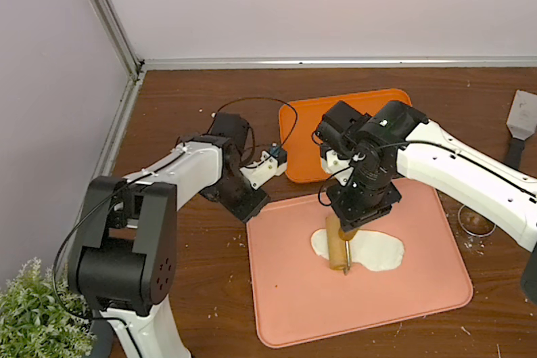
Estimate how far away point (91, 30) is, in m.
1.129
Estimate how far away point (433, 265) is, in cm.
88.8
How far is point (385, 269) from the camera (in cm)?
88.9
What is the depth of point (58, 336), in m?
0.702
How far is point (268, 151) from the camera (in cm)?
91.3
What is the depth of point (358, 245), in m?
0.915
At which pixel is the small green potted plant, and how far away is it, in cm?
(31, 327), 67.5 cm
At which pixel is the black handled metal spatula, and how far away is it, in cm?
(522, 121), 112.4 cm
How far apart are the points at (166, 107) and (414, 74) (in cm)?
60.7
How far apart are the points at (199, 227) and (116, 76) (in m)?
0.506
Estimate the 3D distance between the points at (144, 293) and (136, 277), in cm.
1.8
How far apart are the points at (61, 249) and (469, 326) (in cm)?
65.4
